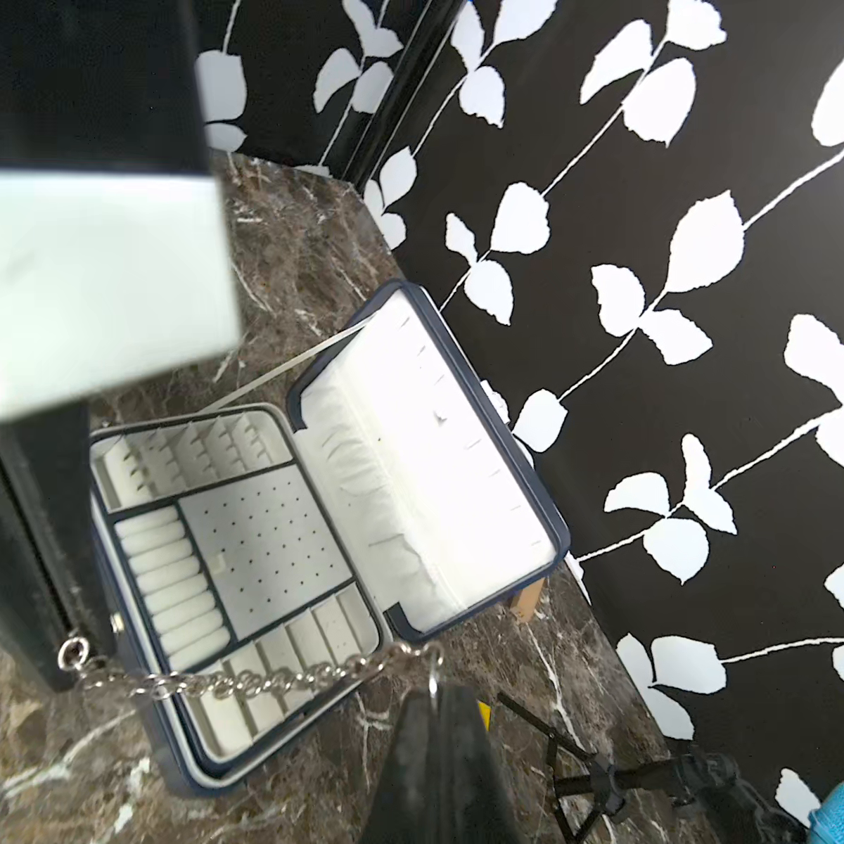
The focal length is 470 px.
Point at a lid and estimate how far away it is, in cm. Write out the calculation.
Location: (451, 529)
Endpoints: (340, 343), (492, 602)
Apparent size = √((492 - 340)² + (602 - 343)²) = 300 px
Actual size ≈ 23.8 cm
Depth = focal length × actual size / apparent size = 470 × 23.8 / 300 = 37.3 cm
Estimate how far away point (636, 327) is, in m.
0.581
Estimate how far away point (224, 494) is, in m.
0.361
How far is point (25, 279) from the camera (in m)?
0.034
